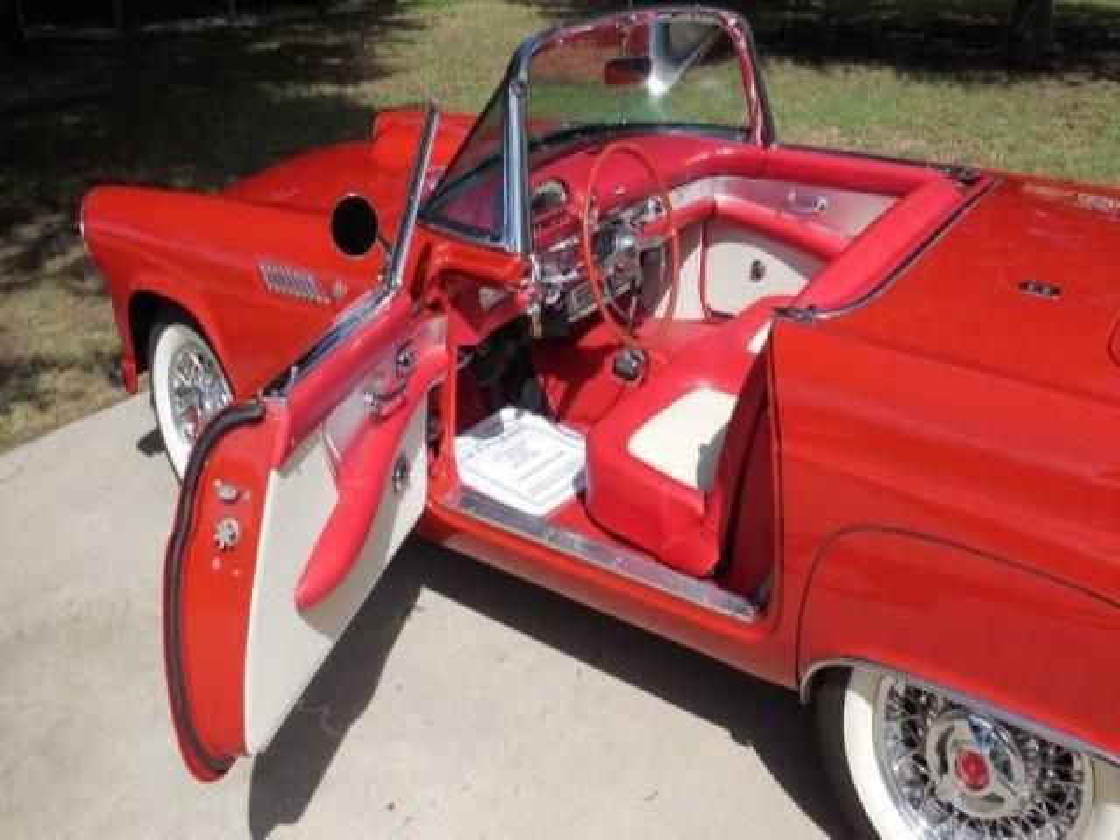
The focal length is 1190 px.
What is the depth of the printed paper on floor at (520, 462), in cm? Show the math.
Endpoints: (454, 459), (586, 459)
Physical size: about 34.8 cm
Size in pixels = 586 - 454 = 132 px
Distance = focal length * physical size / size in pixels = 1190 * 34.8 / 132 = 313.7 cm
